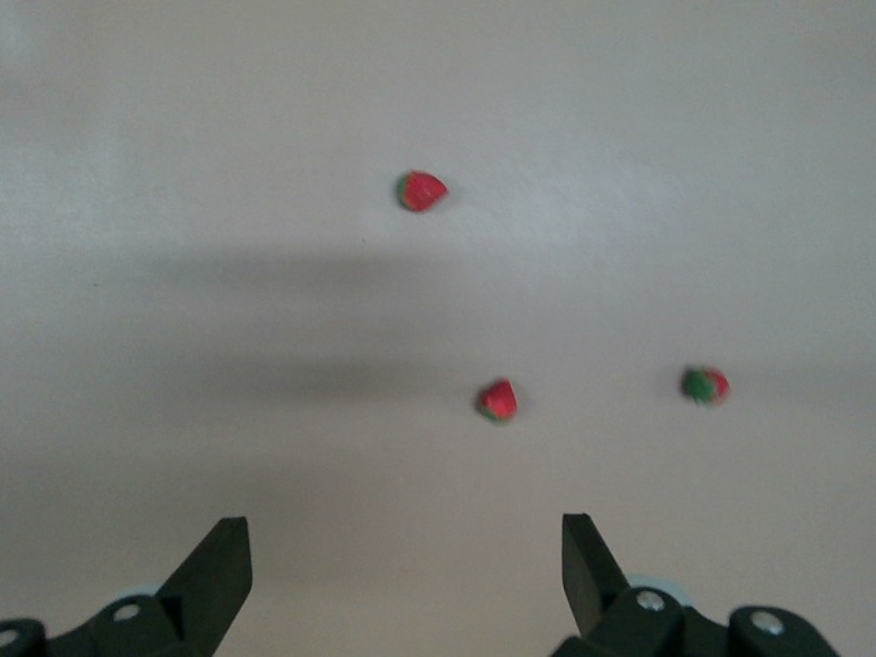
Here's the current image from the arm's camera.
The real width of the small red strawberry at [420, 190] is roughly 3.4 centimetres.
